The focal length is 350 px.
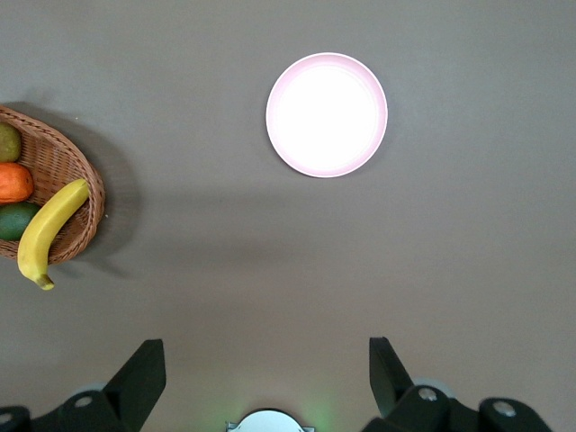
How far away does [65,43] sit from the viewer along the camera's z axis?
23.06 inches

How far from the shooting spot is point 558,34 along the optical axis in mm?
543

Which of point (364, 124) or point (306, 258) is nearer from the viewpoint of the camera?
point (364, 124)

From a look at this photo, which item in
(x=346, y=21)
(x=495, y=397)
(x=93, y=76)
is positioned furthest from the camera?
(x=495, y=397)

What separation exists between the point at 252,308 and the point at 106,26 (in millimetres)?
554

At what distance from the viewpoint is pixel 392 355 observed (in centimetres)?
13.0

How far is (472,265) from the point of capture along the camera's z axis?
627mm

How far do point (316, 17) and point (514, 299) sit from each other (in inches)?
23.89

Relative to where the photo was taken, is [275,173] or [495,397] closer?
[275,173]

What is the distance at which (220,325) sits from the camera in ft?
2.230

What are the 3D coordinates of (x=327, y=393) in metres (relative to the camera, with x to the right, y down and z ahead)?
(0.075, 0.356, 0.699)

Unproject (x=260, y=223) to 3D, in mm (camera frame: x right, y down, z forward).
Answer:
(-54, 11, 633)

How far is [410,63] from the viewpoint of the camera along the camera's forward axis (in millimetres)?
563

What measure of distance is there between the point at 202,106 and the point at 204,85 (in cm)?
3.6

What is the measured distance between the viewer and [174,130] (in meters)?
0.607

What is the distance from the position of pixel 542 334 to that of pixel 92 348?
88.3cm

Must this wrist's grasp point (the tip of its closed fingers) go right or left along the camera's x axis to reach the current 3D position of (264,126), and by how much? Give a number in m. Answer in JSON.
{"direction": "left", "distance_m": 0.034}

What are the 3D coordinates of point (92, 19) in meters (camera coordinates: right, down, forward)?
(-0.331, -0.331, 0.576)

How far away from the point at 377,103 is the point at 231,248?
35.7cm

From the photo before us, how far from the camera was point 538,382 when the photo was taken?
669 mm

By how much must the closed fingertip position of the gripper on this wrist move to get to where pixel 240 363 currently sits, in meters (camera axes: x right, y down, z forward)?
(-0.088, 0.232, 0.531)

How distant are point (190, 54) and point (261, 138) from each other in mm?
181

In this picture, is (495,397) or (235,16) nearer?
(235,16)

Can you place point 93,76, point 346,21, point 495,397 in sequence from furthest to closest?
point 495,397
point 93,76
point 346,21

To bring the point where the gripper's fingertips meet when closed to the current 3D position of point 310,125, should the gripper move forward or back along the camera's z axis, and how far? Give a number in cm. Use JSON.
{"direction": "forward", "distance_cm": 41.8}

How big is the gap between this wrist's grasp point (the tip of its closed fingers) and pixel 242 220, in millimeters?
479

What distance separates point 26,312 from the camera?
697 mm
